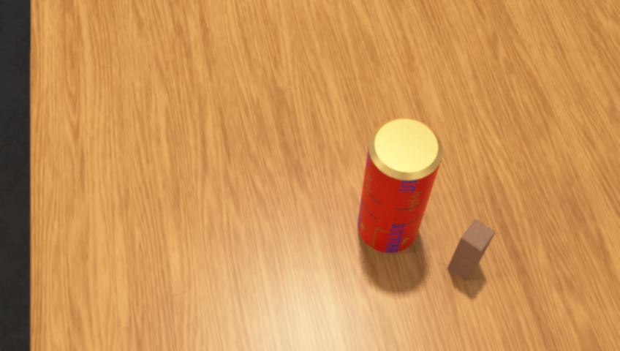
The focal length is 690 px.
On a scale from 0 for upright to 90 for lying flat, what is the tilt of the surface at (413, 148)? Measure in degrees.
90
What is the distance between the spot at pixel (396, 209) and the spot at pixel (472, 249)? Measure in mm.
71
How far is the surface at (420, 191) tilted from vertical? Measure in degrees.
0
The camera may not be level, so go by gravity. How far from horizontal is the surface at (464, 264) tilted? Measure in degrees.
90
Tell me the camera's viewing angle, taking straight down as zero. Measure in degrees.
30
